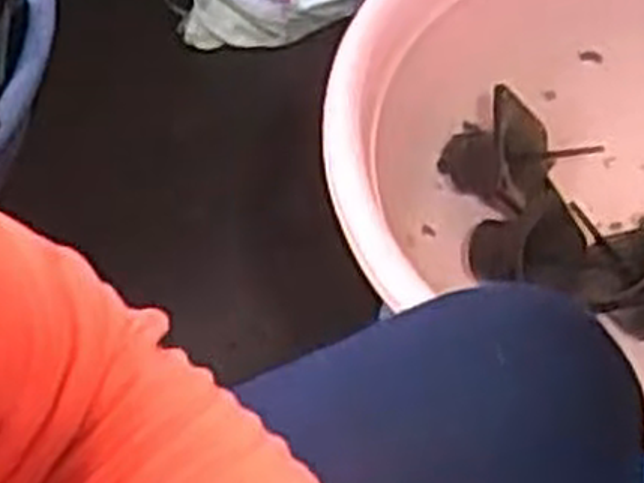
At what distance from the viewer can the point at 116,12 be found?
163.7 cm

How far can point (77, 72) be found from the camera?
5.518ft

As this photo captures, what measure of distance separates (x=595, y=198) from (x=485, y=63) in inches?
5.09

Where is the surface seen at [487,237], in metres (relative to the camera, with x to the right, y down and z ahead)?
(0.111, -0.003, 0.788)

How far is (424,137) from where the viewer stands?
838 millimetres

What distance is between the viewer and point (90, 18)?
164.3 cm

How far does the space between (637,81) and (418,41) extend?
18.3cm

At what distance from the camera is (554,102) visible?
88.0cm

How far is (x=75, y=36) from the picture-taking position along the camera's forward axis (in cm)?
165.0

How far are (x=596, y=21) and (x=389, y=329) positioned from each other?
45.4cm

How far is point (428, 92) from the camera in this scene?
840 mm

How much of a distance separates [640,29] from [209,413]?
2.157 feet

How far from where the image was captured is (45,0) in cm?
126.9

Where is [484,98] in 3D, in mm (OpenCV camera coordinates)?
(120, -106, 867)

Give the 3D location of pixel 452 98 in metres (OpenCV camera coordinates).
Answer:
(0.095, -0.104, 0.854)

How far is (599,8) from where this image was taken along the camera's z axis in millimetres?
895
